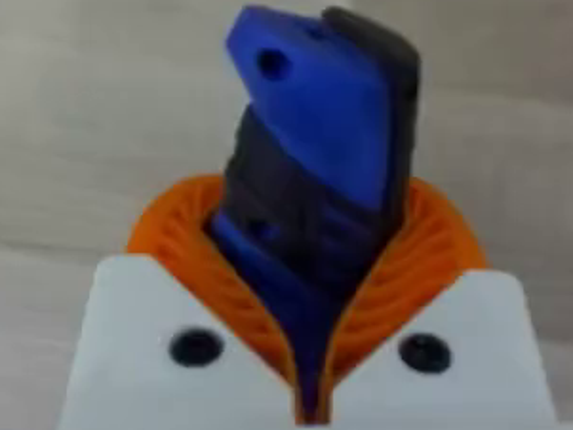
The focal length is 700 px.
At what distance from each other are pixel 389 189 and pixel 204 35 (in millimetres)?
131

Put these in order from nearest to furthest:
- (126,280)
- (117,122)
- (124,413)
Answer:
(124,413)
(126,280)
(117,122)

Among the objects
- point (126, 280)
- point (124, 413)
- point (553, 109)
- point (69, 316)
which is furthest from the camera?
point (69, 316)

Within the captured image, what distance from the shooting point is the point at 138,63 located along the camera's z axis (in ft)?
0.86

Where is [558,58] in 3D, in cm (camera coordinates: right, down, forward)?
(9.6, -5.6, 24.2)

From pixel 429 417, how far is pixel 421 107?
16.4 centimetres

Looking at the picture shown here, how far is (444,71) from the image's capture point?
25.0 centimetres

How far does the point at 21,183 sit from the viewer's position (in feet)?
0.95

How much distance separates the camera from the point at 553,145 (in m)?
0.25

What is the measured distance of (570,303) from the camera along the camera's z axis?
0.28 m

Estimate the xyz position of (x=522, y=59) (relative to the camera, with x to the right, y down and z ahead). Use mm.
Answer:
(84, -55, 244)

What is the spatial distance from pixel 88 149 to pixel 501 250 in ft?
0.55

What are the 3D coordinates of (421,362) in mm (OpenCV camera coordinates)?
(23, 25, 123)

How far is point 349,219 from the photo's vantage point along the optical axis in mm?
154

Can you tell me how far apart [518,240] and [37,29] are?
202mm

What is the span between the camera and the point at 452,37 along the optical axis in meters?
0.24

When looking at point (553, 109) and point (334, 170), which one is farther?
point (553, 109)

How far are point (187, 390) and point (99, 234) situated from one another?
18.7cm

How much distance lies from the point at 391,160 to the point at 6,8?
184 millimetres

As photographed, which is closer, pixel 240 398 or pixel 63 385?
pixel 240 398

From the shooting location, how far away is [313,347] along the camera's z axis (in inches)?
6.36

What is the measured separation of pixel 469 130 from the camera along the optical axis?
0.26 metres

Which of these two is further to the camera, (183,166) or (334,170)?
(183,166)
